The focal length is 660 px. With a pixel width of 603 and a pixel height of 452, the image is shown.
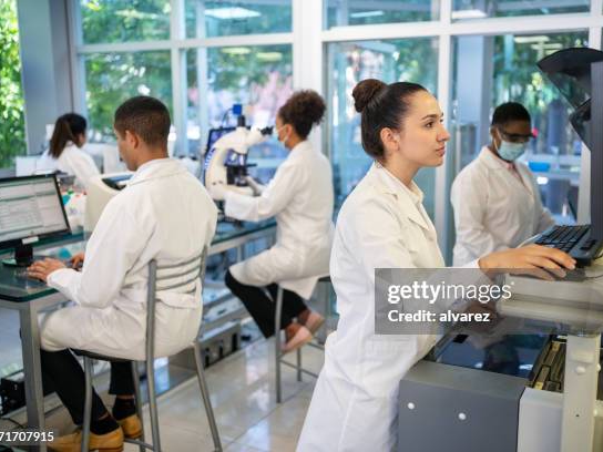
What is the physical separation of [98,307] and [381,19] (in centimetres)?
243

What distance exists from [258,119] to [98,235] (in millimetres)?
2664

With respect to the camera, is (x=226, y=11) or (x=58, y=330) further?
(x=226, y=11)

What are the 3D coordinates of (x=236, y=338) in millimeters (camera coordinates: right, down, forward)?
(-363, 631, 3687)

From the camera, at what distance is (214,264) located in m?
5.01

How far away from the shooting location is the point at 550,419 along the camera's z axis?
113 cm

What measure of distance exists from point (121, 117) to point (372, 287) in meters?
1.19

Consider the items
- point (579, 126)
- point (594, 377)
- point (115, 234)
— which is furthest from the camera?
point (115, 234)

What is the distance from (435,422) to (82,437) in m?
1.44

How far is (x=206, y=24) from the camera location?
14.8 feet

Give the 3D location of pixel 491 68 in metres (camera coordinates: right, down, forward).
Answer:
(1.17, -0.97, 4.01)

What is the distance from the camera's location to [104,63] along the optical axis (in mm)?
5103

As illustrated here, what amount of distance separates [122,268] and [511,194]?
5.62 feet

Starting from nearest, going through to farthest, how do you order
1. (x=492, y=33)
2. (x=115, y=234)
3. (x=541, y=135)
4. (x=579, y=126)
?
(x=579, y=126)
(x=115, y=234)
(x=492, y=33)
(x=541, y=135)

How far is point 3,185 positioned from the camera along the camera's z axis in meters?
2.41

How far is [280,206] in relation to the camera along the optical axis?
3.02 meters

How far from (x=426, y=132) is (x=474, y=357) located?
50 centimetres

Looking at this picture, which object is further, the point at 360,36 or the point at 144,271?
the point at 360,36

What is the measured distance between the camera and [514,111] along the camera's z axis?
2837 millimetres

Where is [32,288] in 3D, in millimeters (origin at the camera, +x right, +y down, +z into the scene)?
(-881, 205, 2167)

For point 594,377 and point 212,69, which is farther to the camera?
point 212,69

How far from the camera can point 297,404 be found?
303cm

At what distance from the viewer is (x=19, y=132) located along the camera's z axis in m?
5.09
